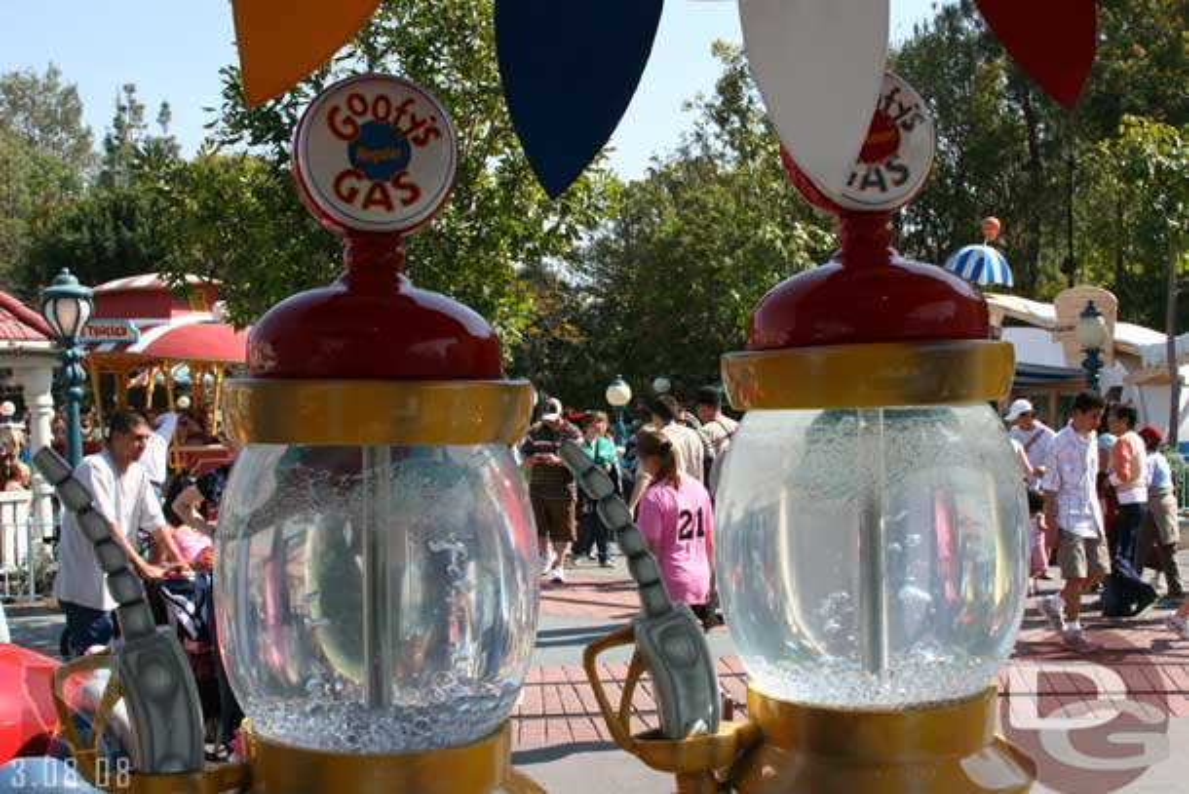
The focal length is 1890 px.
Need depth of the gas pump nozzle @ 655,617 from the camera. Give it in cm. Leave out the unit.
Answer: 270.4
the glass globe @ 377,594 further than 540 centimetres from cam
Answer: no
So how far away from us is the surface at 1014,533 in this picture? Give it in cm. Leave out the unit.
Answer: 274.6
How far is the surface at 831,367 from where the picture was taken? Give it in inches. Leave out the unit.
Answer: 106.2
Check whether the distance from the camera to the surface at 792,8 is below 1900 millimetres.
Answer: no
